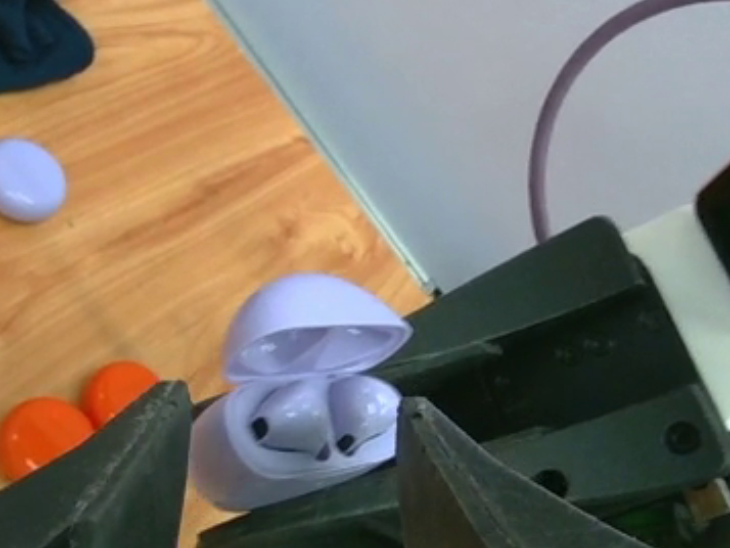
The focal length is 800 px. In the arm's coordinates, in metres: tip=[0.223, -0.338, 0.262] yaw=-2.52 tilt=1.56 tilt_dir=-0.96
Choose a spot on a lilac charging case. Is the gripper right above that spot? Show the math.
Lilac charging case: pixel (311, 324)
Where the gripper would land: (283, 411)
Gap right in the image: about -0.001 m
Gap up in the image: about 0.014 m
Image right, in the arm's axes = (cos(yaw), sin(yaw)) = (cos(-2.52), sin(-2.52)) = (-0.813, -0.582)
Image up, in the arm's axes = (-sin(yaw), cos(yaw)) = (0.582, -0.813)
Move = gap right * image right + gap up * image up = -0.001 * (-0.813, -0.582) + 0.014 * (0.582, -0.813) = (0.009, -0.011) m
New position = tip + move = (0.223, -0.338) + (0.009, -0.011) = (0.232, -0.349) m
Distance to move = sqrt(0.009^2 + (-0.011)^2) = 0.014 m
Lined up (within 0.02 m)? 0.014 < 0.02, so yes
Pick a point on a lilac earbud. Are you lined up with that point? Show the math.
Lilac earbud: pixel (362, 403)
Where the gripper would land: (283, 411)
Gap right in the image: about 0.018 m
Gap up in the image: about 0.008 m
Image right, in the arm's axes = (cos(yaw), sin(yaw)) = (cos(-2.52), sin(-2.52)) = (-0.813, -0.582)
Image up, in the arm's axes = (-sin(yaw), cos(yaw)) = (0.582, -0.813)
Move = gap right * image right + gap up * image up = 0.018 * (-0.813, -0.582) + 0.008 * (0.582, -0.813) = (-0.010, -0.017) m
New position = tip + move = (0.223, -0.338) + (-0.010, -0.017) = (0.213, -0.355) m
Distance to move = sqrt((-0.010)^2 + (-0.017)^2) = 0.01972 m
Lined up (within 0.02 m)? 0.01972 < 0.02, so yes
